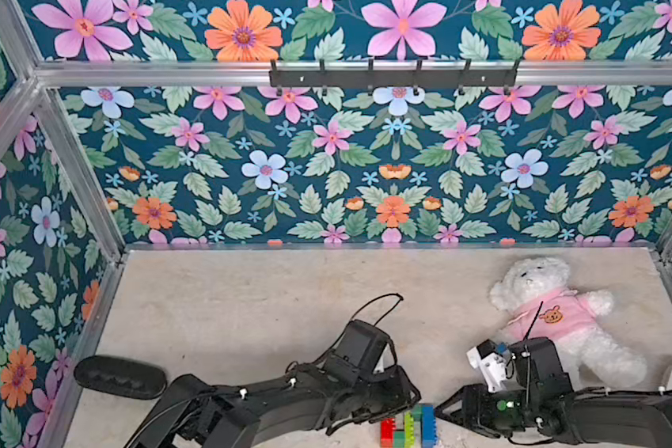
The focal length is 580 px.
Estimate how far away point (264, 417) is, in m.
0.57
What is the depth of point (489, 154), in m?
1.09
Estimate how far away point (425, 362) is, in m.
1.05
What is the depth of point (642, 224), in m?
1.23
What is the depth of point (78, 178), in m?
1.09
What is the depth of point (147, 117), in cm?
102.1
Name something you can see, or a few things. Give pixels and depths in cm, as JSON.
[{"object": "black hook rail", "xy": [279, 77], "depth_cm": 92.9}, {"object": "black oval case", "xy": [127, 377], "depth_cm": 98.5}]
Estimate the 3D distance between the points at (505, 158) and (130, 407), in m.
0.81
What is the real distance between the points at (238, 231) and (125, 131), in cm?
29.3
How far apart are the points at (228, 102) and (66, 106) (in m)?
0.28
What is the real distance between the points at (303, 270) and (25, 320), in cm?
50.3
